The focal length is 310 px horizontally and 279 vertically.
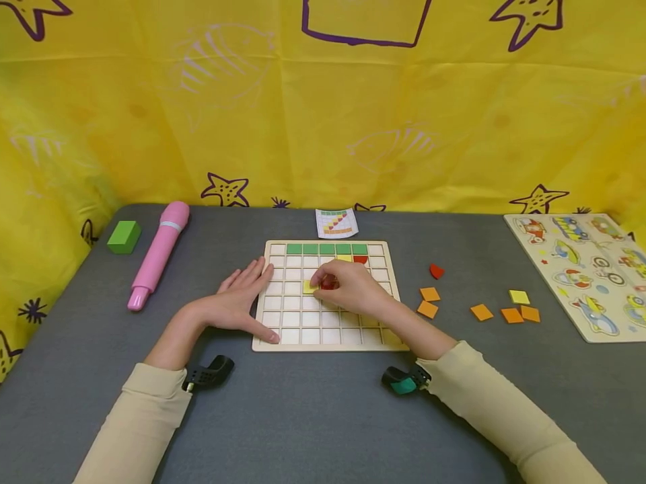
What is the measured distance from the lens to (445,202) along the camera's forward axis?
2.107 feet

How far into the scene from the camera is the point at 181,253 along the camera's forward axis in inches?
21.79

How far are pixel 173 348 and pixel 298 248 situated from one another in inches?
10.69

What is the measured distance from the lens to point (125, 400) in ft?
1.07

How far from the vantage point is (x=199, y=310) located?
402 millimetres

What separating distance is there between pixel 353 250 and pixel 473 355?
0.27m

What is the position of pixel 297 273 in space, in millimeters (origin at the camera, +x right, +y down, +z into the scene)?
(-44, 60, 528)

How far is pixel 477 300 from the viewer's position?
51.3 cm

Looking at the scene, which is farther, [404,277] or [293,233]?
[293,233]

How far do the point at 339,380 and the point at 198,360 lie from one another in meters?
0.19

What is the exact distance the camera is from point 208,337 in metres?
0.44

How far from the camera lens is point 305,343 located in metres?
0.45

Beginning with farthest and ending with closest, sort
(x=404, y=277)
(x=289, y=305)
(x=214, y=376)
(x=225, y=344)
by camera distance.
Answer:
(x=404, y=277) → (x=289, y=305) → (x=225, y=344) → (x=214, y=376)

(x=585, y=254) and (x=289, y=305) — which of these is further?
(x=585, y=254)

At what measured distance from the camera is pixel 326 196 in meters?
0.63

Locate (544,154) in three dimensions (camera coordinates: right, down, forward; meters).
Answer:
(0.395, -0.174, 0.562)

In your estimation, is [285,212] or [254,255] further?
[285,212]

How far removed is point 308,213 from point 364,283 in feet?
0.83

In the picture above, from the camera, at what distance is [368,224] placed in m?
0.62

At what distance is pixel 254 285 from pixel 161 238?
0.626 feet

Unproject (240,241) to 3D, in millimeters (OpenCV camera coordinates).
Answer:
(-152, -2, 575)

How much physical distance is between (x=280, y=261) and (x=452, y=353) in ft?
1.01

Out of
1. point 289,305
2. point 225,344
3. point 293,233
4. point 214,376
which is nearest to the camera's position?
point 214,376
